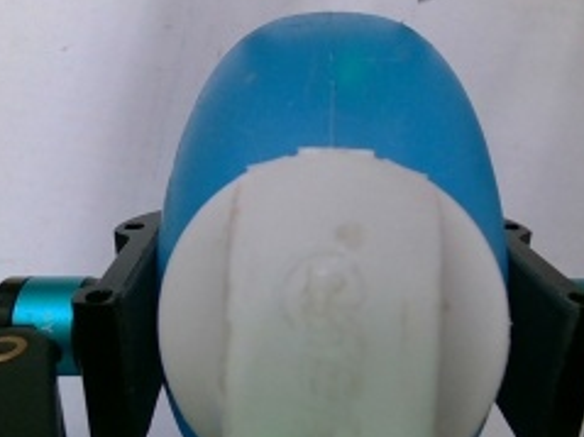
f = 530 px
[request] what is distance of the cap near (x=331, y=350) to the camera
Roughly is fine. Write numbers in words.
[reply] fifty-seven millimetres
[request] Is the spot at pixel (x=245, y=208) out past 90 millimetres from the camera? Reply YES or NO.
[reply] NO
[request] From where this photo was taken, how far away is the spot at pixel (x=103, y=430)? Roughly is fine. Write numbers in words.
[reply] eighty-two millimetres
